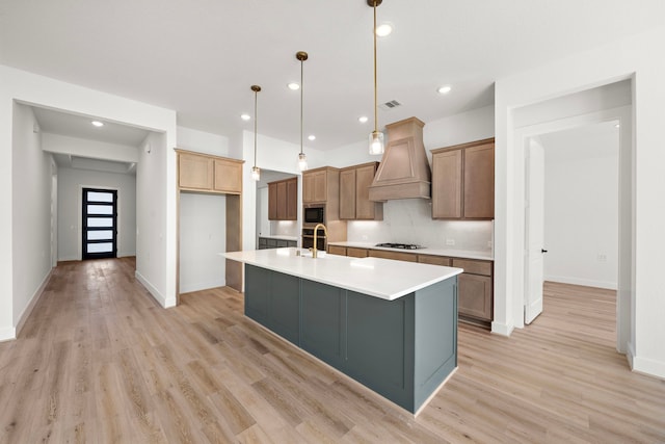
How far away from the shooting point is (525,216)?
11.3ft

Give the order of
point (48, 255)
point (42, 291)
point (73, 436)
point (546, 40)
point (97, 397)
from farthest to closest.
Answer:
point (48, 255) → point (42, 291) → point (546, 40) → point (97, 397) → point (73, 436)

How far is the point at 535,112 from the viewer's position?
10.6 feet

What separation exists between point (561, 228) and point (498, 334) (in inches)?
158

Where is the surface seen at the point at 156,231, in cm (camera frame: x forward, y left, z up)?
(466, 301, -16)

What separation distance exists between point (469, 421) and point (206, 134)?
5.62 m

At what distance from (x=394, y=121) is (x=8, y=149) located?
16.0ft

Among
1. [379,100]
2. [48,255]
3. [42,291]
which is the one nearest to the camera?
[379,100]

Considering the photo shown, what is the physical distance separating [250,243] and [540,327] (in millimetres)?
4601

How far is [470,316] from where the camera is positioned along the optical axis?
3.57 m

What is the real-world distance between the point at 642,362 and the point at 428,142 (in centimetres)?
357

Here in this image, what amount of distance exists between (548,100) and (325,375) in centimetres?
376

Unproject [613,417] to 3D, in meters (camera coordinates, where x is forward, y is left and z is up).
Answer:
(1.88, -1.94, -1.35)

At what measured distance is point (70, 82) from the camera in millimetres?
3273

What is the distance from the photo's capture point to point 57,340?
303 centimetres

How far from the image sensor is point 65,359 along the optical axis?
2633 millimetres

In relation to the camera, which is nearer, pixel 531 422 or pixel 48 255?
pixel 531 422

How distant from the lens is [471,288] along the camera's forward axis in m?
3.51

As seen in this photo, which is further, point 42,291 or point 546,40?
point 42,291

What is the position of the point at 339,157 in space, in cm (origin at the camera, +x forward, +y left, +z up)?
(623, -15, 147)

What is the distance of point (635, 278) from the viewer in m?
2.48

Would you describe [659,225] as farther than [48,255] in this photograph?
No

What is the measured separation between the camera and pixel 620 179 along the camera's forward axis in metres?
2.74
